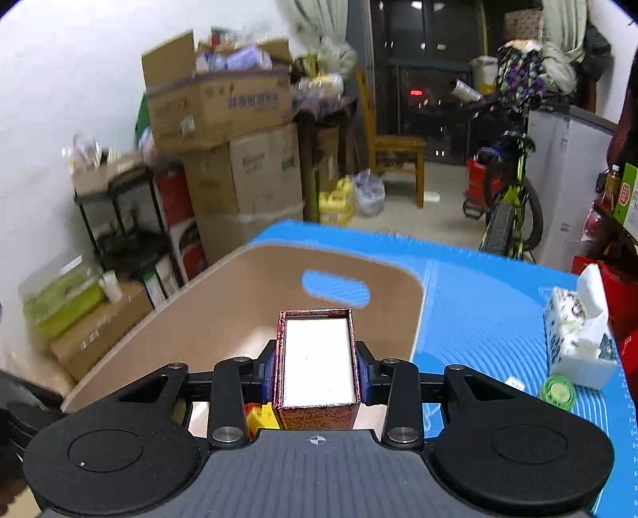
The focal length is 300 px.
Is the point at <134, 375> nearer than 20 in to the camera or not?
Yes
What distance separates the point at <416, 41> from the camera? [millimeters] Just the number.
2126
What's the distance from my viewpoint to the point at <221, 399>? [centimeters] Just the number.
7.1
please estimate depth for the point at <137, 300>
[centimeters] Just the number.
87.0
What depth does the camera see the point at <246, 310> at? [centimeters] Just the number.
34.6
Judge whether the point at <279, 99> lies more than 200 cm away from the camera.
No
